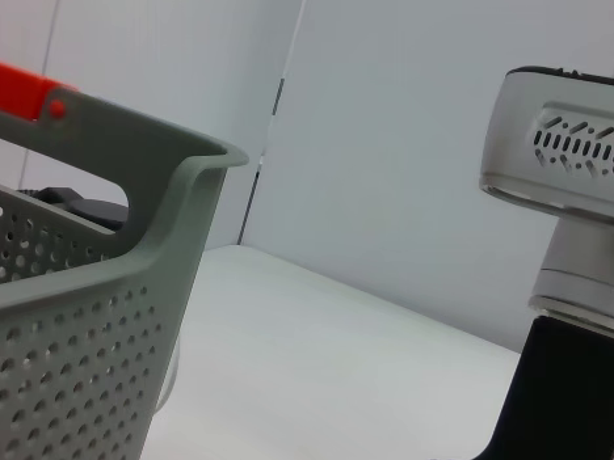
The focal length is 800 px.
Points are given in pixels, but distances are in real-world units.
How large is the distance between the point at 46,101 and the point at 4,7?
16.5 cm

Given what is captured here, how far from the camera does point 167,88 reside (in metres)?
0.730

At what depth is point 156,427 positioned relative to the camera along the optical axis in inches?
19.09

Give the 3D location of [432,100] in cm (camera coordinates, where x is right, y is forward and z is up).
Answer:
(13.7, 87.7, 14.2)

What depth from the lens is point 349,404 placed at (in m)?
0.598

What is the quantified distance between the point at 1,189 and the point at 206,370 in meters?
0.226

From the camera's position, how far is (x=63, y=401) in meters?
0.274

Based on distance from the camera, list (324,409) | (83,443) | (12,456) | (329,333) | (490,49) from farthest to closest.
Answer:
(490,49) → (329,333) → (324,409) → (83,443) → (12,456)

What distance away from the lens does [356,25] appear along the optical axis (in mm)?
895

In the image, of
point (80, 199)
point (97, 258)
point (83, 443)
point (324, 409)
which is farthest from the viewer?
point (324, 409)

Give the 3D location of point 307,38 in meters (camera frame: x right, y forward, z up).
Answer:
(0.001, 0.914, 0.220)

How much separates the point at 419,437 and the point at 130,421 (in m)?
0.299

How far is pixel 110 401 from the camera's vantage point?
1.010ft

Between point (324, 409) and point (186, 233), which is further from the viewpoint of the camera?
point (324, 409)

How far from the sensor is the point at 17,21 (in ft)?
1.779

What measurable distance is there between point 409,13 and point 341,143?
0.160m

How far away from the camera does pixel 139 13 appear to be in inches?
25.93

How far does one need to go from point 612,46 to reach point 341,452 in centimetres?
52.3

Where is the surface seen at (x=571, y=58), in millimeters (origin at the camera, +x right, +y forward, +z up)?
(270, 828, 176)

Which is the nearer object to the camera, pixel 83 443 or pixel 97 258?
pixel 83 443

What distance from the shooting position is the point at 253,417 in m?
0.535

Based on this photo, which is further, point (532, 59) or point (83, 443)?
point (532, 59)

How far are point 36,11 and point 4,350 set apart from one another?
0.386m
